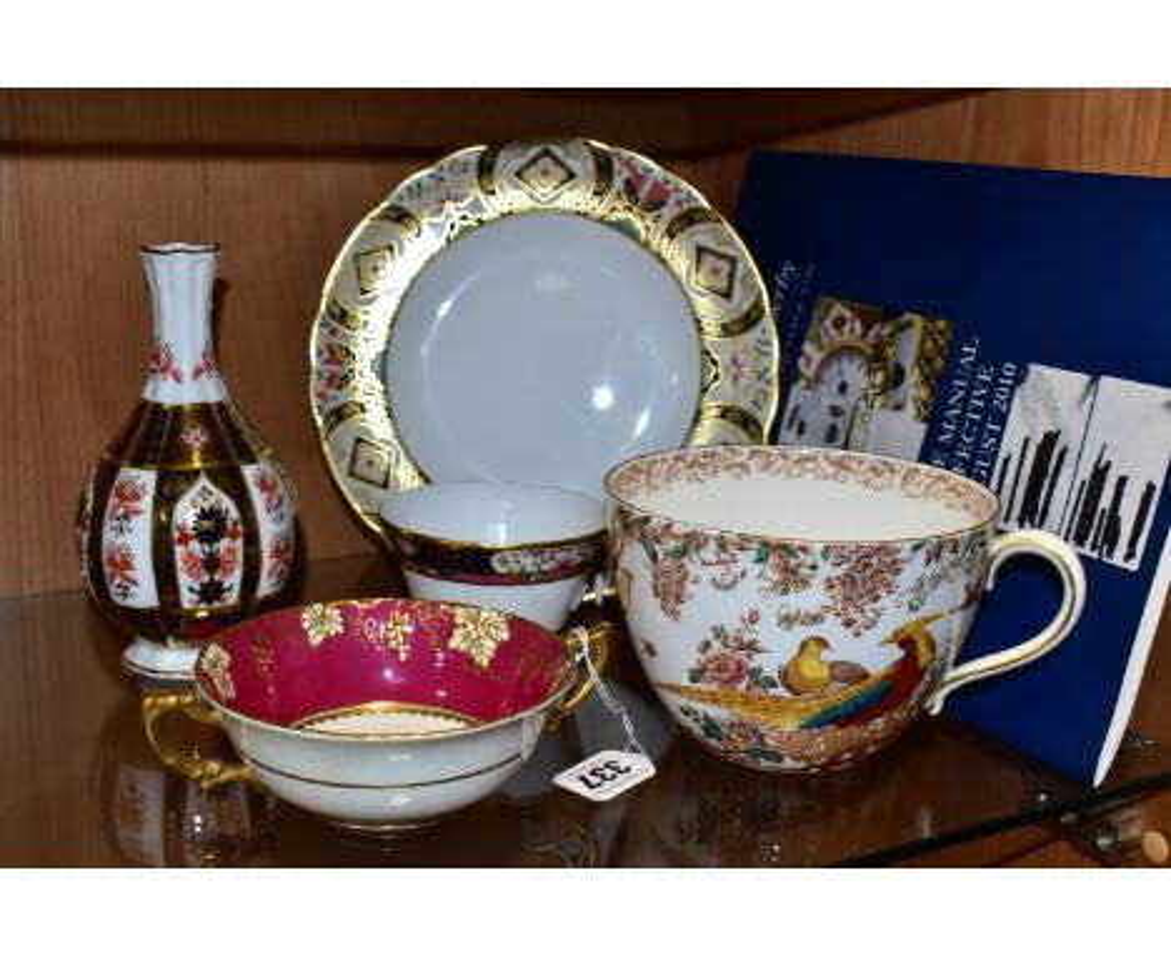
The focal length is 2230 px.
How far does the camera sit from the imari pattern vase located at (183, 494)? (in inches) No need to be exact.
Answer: Around 35 inches.
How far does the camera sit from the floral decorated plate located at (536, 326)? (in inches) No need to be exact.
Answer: Around 40 inches.
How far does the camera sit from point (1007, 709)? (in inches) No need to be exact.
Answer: Around 34 inches.
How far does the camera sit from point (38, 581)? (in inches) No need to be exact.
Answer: Around 39 inches.
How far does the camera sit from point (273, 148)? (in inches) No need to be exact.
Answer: Around 40 inches.
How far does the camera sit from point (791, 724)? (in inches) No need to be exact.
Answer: Around 32 inches.
